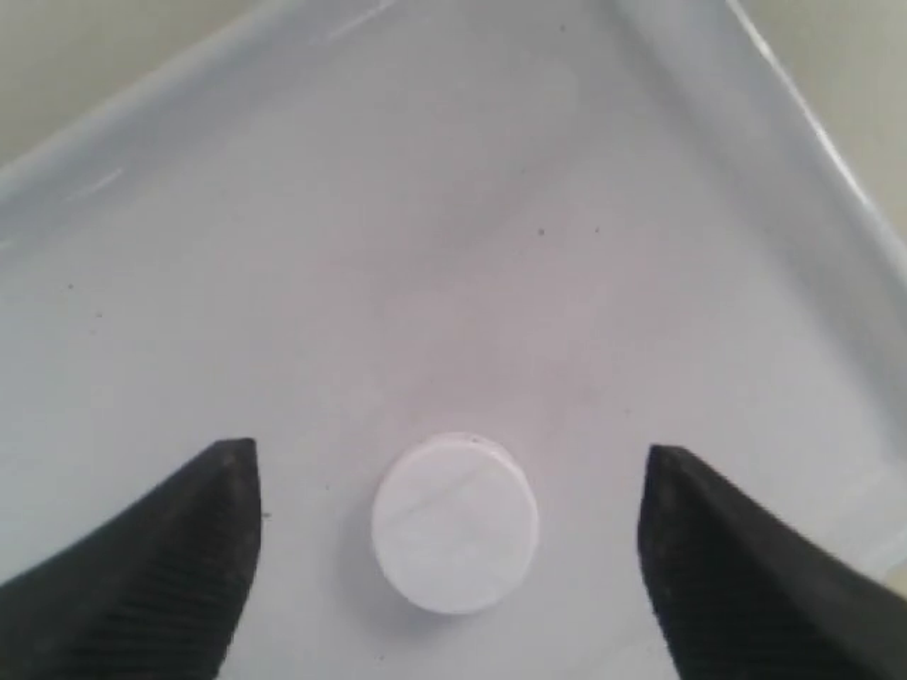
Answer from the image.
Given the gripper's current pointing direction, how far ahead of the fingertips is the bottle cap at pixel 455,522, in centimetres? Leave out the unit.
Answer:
3.3
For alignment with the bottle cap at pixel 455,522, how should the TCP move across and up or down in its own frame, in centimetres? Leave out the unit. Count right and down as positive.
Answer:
-0.1, 3.1
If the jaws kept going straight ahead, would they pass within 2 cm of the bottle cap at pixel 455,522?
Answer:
No
